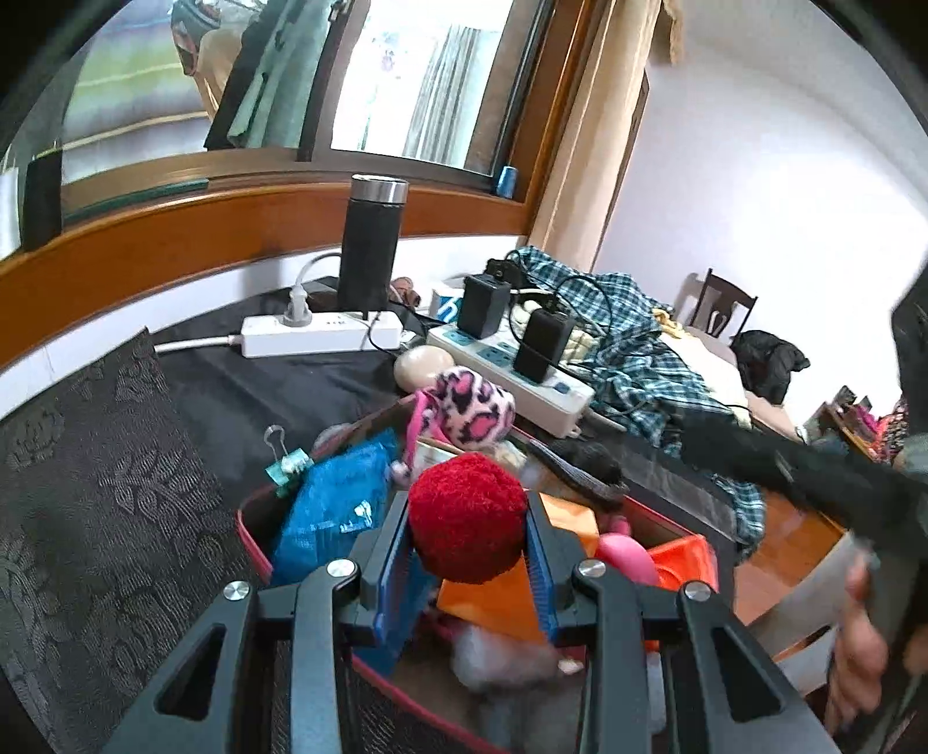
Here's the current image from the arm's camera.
Q1. Width across the red pompom, please. No need to be exact. Write numbers in words.
A1. four centimetres

Q2. What's the camera's distance to the red pompom? No need to be exact. Write numbers in words.
A2. ten centimetres

